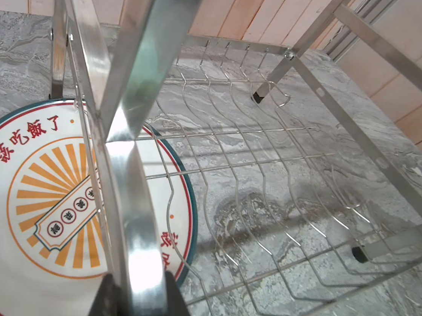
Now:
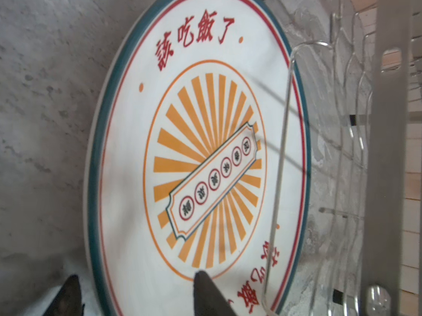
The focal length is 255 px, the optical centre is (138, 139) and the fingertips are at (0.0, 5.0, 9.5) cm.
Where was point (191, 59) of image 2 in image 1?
[34, 147]
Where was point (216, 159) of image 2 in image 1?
[79, 191]
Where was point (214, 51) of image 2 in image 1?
[53, 136]
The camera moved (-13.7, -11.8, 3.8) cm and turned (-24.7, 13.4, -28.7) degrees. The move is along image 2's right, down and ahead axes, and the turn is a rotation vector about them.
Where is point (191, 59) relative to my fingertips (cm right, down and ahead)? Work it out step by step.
In image 1: (34, 147)
Lens distortion: small
With the camera's turn undone = (34, 147) rotated by (24.7, -13.4, 28.7) degrees = (-20, -60)
Disparity in x = -20 - 191 = -211 px
Pixels from centre = -20 - 138 = -158 px
Depth = (focal length * move right - pixels from centre * move ahead) / disparity = (255 * (-13.7) - (-158) * 3.8) / (-211) = (-3493.5 - (-600.4)) / (-211) = -2893.1 / (-211) = 13.7 cm
Right of the camera ≈ 2.9 cm
Down from the camera ≈ -4.1 cm
From the fingertips = (right, down, depth) - fingertips = (2.9, -4.1, 13.7) - (0.0, 5.0, 9.5) = (2.9, -9.1, 4.2) cm
If I closed now, would that point be between the fingertips? no
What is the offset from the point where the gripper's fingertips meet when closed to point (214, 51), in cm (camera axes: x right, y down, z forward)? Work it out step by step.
In image 1: (53, 136)
Lens distortion: small
With the camera's turn undone = (53, 136) rotated by (24.7, -13.4, 28.7) degrees = (10, -58)
Disparity in x = 10 - 214 = -204 px
Pixels from centre = 10 - 138 = -128 px
Depth = (focal length * move right - pixels from centre * move ahead) / disparity = (255 * (-13.7) - (-128) * 3.8) / (-204) = (-3493.5 - (-486.4)) / (-204) = -3007.1 / (-204) = 14.7 cm
Right of the camera ≈ 4.4 cm
Down from the camera ≈ -4.8 cm
From the fingertips = (right, down, depth) - fingertips = (4.4, -4.8, 14.7) - (0.0, 5.0, 9.5) = (4.4, -9.8, 5.2) cm
If I closed now, would that point be between the fingertips? no
